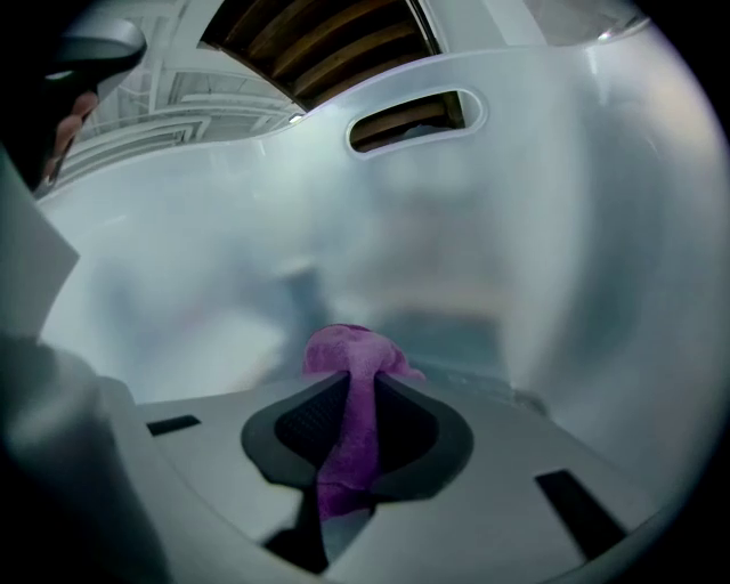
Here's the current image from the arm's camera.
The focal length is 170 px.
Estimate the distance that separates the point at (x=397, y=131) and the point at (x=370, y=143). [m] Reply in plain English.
approx 0.38 m

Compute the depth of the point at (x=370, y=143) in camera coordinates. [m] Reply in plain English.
Looks like 1.75 m.

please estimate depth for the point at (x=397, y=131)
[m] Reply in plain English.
Approximately 1.52 m.

